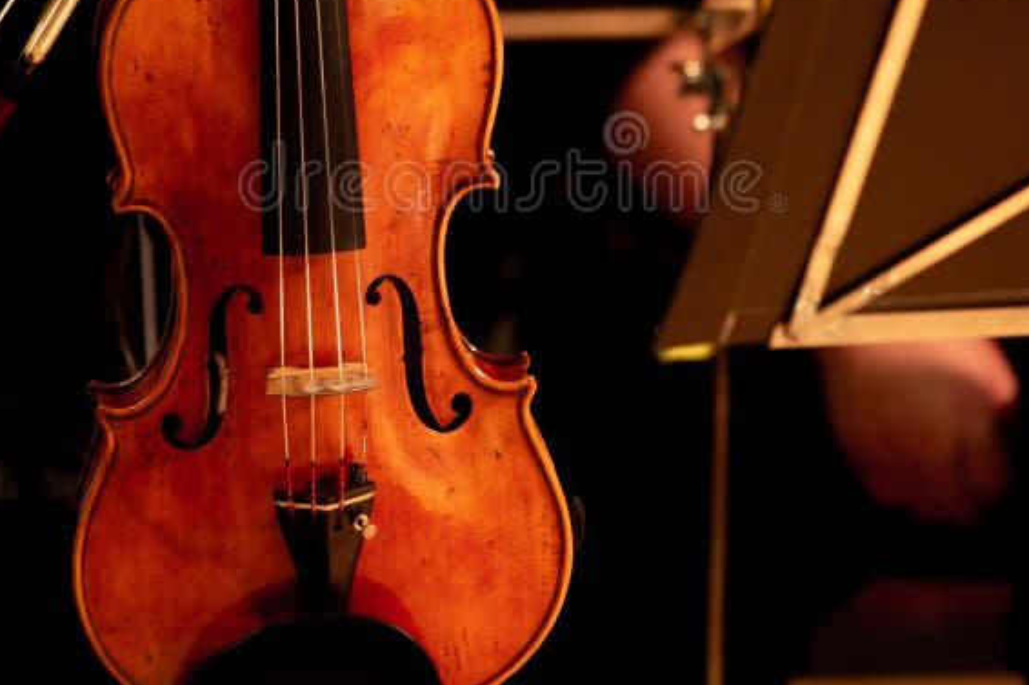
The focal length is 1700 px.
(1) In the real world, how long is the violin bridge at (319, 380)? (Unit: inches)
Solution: 1.7 in
